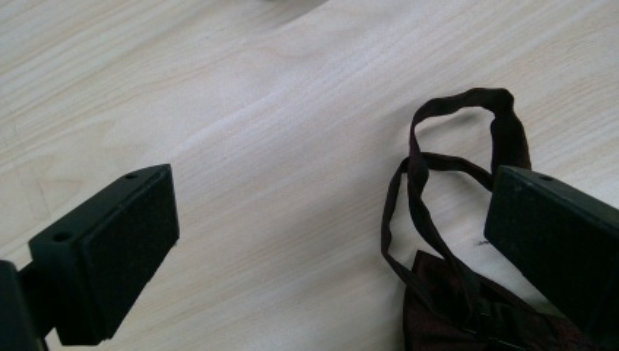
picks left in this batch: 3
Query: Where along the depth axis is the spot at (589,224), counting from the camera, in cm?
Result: around 6.4 cm
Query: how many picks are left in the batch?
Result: There are 3 picks left in this batch.
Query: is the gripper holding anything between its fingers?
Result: No, the fingers are wide apart.
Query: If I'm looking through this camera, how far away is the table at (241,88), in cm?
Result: around 16.2 cm
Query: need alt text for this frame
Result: Black gripper fingers over a light wood-grain surface, with a dark fabric item and its looped strap at the lower right.
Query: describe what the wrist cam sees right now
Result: The camera looks down at a pale wood-grain surface with the two black gripper fingers at the left and right. At the lower right there is a dark fabric item with a looped strap, partly hidden by the right finger. A small dark bit of something is cut off at the top edge.
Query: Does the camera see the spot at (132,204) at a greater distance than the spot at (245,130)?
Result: no
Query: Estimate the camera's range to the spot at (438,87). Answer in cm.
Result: around 15.0 cm
